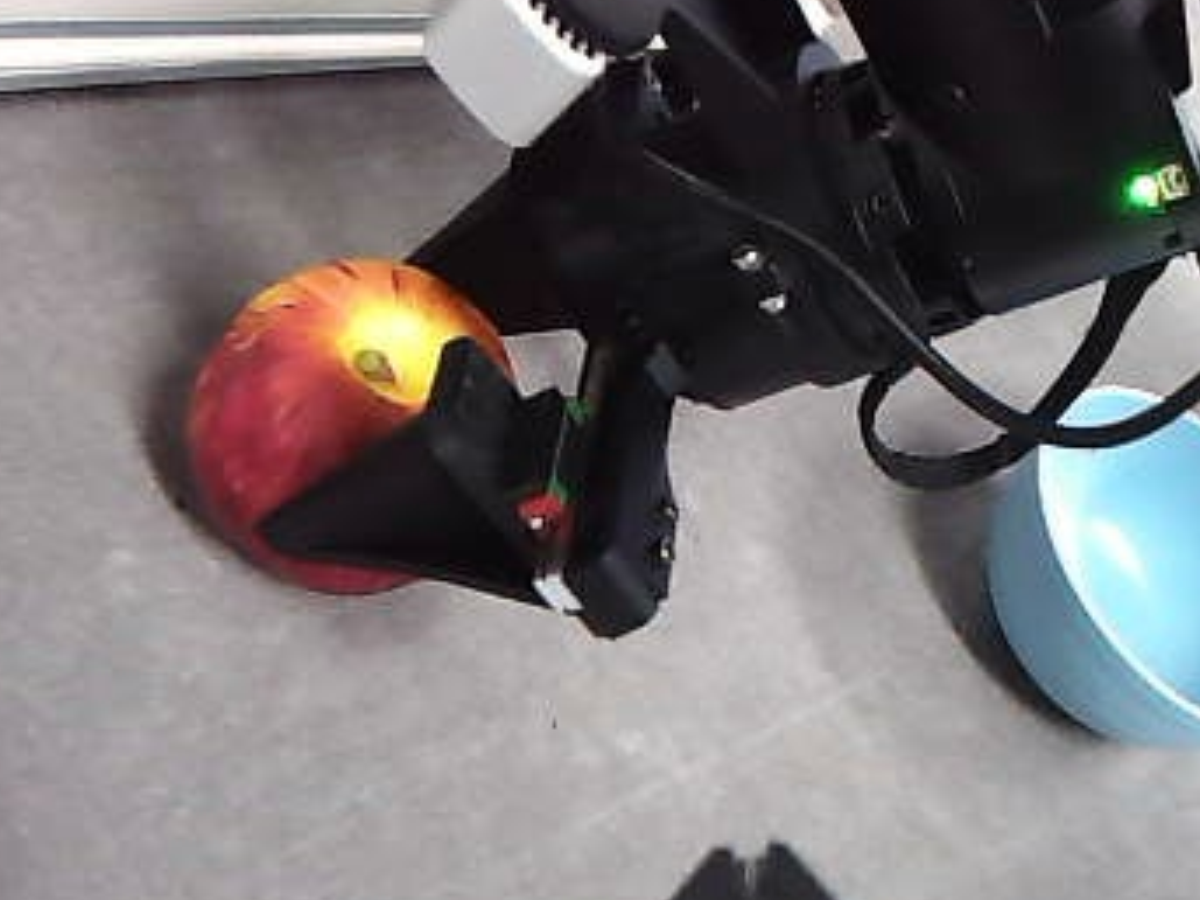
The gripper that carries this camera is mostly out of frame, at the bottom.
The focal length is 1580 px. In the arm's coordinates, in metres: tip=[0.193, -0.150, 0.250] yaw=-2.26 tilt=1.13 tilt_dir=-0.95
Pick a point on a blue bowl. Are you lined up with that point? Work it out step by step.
Blue bowl: pixel (1166, 579)
Where the gripper would land if lowered straight down: below the picture
Offset right in the picture ≈ 0.274 m
Offset up in the picture ≈ 0.274 m
Picture right, in the arm's axes = (cos(yaw), sin(yaw)) = (cos(-2.26), sin(-2.26)) = (-0.636, -0.772)
Picture up, in the arm's axes = (-sin(yaw), cos(yaw)) = (0.772, -0.636)
Move = offset right × picture right + offset up × picture up = 0.274 × (-0.636, -0.772) + 0.274 × (0.772, -0.636) = (0.037, -0.386) m
New position = tip + move = (0.193, -0.150) + (0.037, -0.386) = (0.230, -0.536) m
Distance to move = √(0.037² + (-0.386)²) = 0.388 m
Lined up (within 0.02 m)? 0.388 ≥ 0.02, so no
